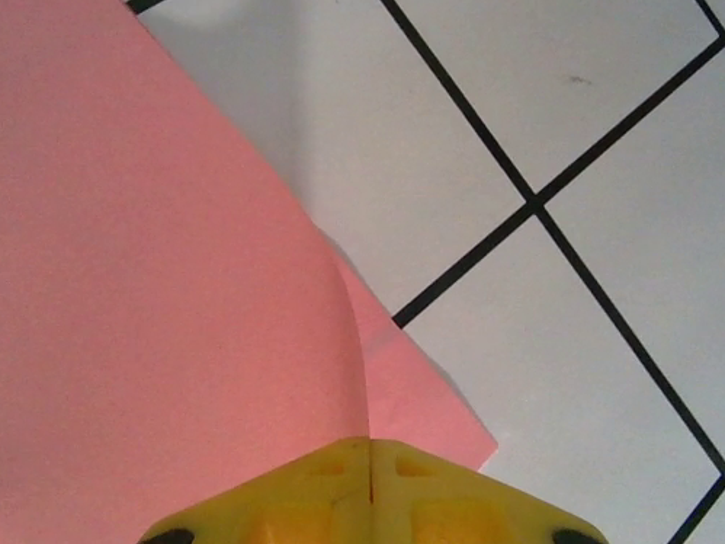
the spot at pixel (494, 153) to the spot at pixel (121, 138) depth separation - 0.03 m
extra depth of the spot at pixel (496, 57) over the sheet at (112, 271) - 0.04 m
the spot at pixel (526, 2) depth from viewpoint - 0.17 m
